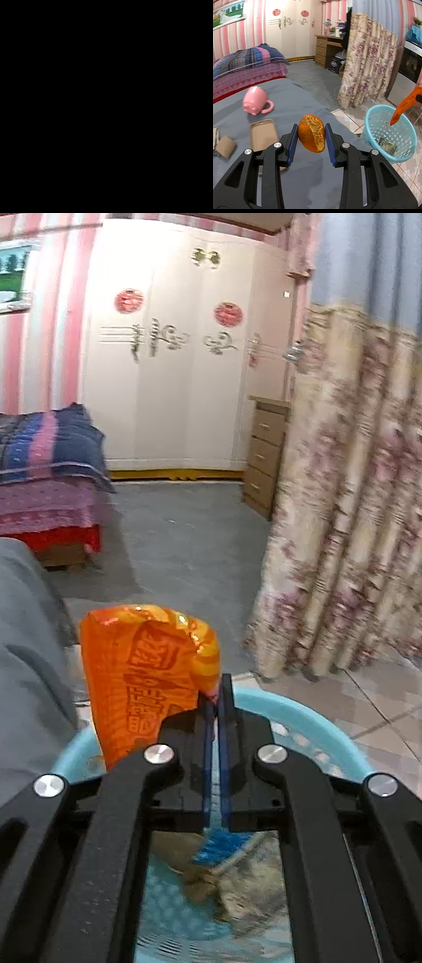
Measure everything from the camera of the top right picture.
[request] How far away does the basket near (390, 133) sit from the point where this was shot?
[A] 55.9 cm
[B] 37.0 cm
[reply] [B]
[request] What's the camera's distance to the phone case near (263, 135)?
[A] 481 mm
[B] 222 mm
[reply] [B]
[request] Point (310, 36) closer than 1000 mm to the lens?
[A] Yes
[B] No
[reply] [B]
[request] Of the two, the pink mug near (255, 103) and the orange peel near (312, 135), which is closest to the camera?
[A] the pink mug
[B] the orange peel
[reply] [B]
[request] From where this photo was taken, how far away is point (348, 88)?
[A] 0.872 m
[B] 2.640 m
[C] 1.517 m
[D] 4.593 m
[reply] [A]
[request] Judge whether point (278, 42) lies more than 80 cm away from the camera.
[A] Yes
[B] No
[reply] [A]
